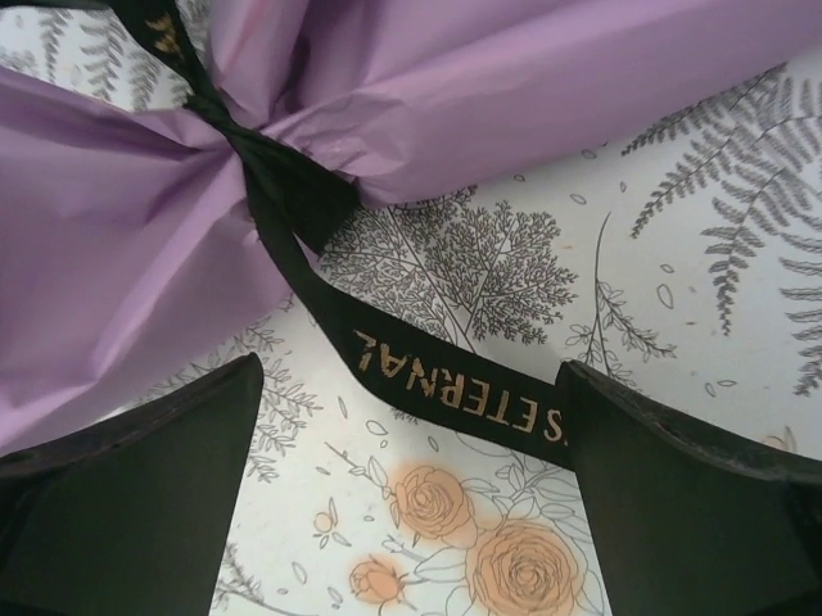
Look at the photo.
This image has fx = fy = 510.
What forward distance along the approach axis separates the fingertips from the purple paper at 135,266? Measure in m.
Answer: Looks like 0.025 meters.
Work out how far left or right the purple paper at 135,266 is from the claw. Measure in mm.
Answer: Close to 83 millimeters to the left.
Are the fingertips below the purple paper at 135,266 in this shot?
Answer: Yes.
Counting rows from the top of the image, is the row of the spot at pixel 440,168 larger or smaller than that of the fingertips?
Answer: The row number is smaller for the spot at pixel 440,168.
